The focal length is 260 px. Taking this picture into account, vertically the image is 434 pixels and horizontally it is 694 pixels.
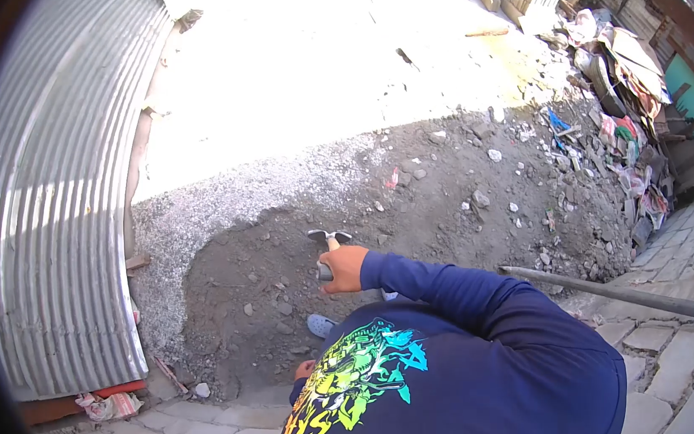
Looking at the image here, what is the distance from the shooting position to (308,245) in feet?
4.827

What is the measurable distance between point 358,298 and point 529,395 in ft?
4.632

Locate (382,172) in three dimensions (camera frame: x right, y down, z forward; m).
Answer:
(0.205, -0.258, 1.490)

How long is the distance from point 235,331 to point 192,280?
381 mm

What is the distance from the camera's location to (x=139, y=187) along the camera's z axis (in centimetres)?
139.1

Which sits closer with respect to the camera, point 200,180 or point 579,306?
point 579,306

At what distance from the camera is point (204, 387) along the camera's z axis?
1.034m

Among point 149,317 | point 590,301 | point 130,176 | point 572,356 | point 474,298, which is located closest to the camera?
point 572,356

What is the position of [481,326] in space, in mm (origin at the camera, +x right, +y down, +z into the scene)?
(207, 172, 339)

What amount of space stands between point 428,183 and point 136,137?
2.179m

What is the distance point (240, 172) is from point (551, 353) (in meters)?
1.571

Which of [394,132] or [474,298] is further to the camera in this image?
[394,132]

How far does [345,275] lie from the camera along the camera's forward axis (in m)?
0.453

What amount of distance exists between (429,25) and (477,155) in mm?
1426

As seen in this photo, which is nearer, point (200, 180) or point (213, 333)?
point (213, 333)

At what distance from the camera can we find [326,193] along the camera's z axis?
1.419 metres

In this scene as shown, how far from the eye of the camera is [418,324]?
15.62 inches

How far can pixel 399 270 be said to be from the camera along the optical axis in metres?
0.418

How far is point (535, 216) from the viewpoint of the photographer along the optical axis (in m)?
1.357

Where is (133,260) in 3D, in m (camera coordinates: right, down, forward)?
(-1.311, 0.249, 1.157)

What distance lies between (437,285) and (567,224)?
146.8cm

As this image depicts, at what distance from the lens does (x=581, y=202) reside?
1.160m

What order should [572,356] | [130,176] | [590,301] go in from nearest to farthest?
1. [572,356]
2. [590,301]
3. [130,176]
